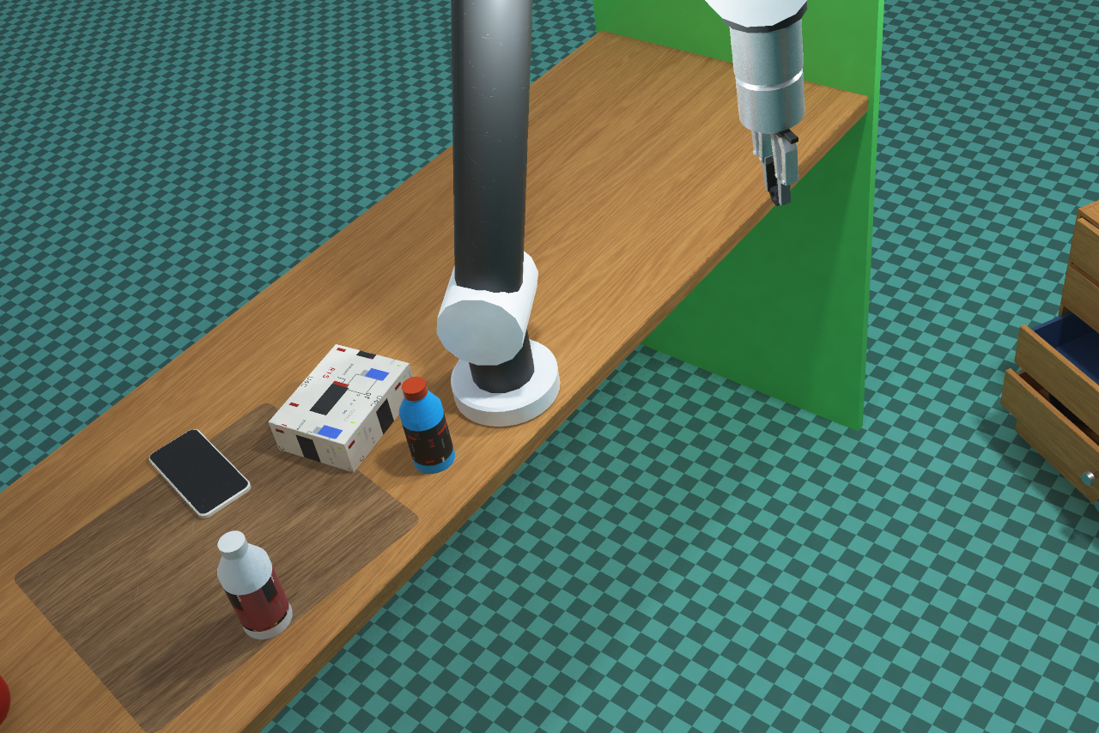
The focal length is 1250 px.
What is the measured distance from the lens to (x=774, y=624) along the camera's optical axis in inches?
90.61

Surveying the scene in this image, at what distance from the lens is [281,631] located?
143.3 centimetres

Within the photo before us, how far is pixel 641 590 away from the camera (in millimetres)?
2397

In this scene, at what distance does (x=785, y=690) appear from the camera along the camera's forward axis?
86.54 inches

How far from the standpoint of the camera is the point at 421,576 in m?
2.494

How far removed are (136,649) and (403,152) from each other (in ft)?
7.933

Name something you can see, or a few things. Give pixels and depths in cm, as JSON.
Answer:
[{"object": "box", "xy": [342, 408], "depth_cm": 162.0}, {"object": "phone", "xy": [199, 473], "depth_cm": 163.1}]

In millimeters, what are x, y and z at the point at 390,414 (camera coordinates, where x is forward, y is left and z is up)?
(1654, 210, -64)

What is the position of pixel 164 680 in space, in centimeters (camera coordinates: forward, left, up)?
(140.7, 43.3, -35.3)

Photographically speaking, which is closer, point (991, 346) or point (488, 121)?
point (488, 121)

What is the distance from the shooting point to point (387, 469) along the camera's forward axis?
63.09 inches

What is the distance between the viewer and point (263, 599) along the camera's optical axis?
4.559ft

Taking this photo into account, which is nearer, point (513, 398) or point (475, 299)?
point (475, 299)

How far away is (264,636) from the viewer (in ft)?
4.681

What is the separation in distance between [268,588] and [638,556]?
1.182m

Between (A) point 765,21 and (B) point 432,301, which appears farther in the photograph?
(B) point 432,301

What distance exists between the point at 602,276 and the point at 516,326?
1.135ft

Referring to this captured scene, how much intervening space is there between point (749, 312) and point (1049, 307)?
0.740 metres
